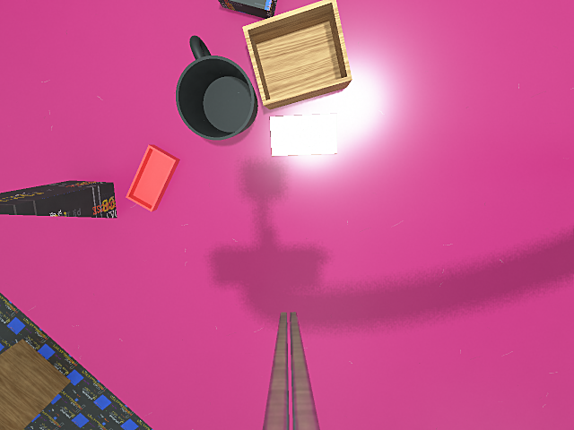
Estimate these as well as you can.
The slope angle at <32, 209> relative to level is 90 degrees.
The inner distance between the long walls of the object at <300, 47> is 68 mm.
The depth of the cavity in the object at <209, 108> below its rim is 57 mm.
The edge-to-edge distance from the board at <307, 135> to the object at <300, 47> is 8 mm.
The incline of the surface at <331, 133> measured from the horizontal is 0 degrees.
